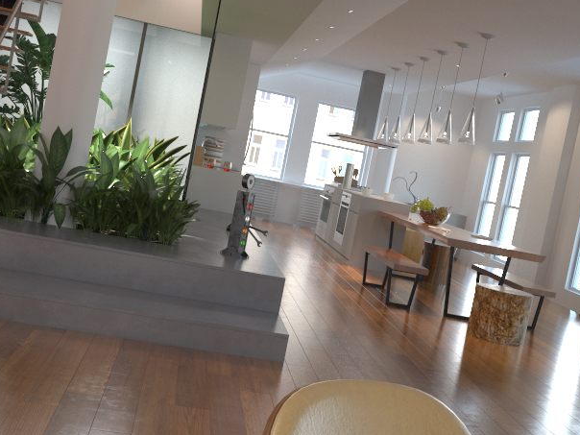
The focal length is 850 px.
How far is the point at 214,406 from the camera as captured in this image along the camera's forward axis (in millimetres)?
3625

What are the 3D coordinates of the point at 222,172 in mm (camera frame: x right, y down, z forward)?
(-733, -493, 9412)

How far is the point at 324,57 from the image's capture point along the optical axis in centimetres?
1154

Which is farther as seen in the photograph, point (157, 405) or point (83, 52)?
point (83, 52)

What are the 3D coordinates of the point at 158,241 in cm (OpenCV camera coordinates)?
(-91, 17, 607)

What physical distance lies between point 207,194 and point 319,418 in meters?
8.15

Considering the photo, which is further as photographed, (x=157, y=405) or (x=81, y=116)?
(x=81, y=116)

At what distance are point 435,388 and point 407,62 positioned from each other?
6409mm

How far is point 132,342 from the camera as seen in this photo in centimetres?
447

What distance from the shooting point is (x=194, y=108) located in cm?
997

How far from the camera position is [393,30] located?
8.33 meters

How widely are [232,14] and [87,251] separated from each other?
11.5 ft

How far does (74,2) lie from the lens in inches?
218

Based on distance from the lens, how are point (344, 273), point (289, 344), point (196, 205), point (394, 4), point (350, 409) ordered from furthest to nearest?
point (344, 273), point (394, 4), point (196, 205), point (289, 344), point (350, 409)

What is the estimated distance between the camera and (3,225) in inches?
204

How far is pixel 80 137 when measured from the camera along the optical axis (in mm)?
5646

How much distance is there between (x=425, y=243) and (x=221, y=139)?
3.05 m

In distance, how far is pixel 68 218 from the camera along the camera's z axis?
5697mm

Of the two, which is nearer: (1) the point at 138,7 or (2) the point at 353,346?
(2) the point at 353,346

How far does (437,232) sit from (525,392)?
102 inches

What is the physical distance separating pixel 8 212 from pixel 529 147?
26.1 feet

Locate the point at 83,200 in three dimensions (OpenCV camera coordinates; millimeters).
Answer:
(-1321, -110, 5599)

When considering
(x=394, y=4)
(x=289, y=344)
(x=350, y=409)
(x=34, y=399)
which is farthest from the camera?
(x=394, y=4)
